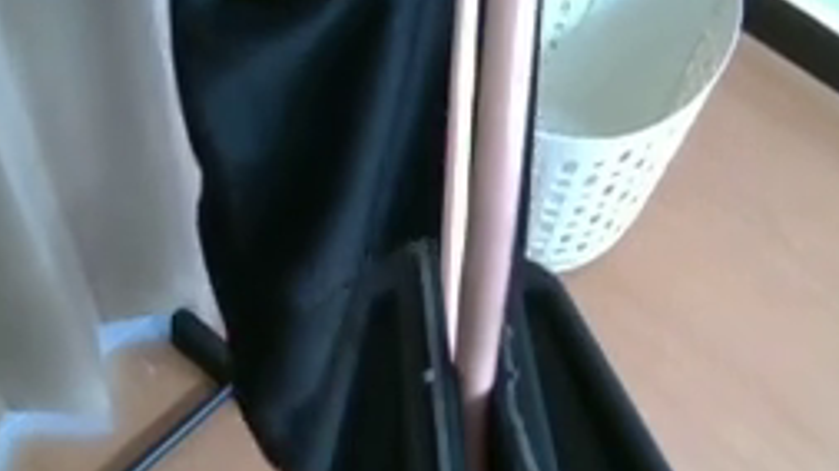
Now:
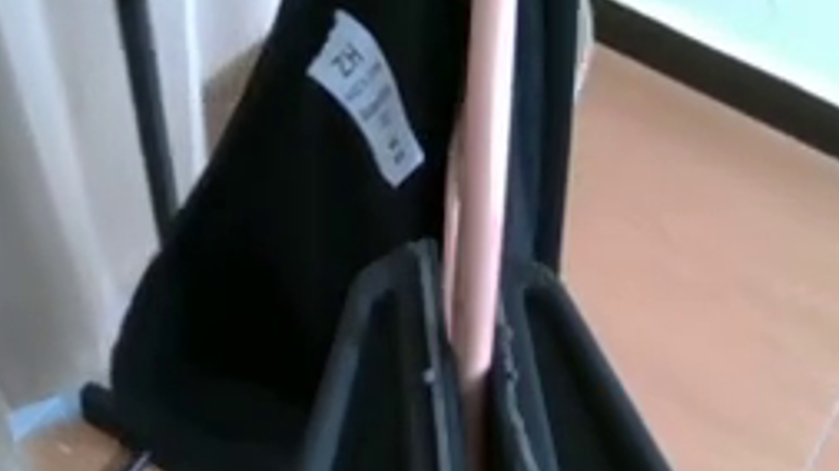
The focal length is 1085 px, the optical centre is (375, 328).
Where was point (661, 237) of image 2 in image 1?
[777, 239]
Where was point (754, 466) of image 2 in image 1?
out of view
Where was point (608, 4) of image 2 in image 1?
out of view
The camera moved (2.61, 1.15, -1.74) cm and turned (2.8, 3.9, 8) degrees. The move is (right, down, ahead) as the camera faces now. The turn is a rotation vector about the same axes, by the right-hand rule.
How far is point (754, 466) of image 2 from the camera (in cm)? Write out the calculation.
Same point in image 1: out of view, so can't triangulate
Depth by eye ≈ 136.6 cm
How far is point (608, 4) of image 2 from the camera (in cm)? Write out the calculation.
Same point in image 1: out of view, so can't triangulate
Depth by eye ≈ 169.8 cm
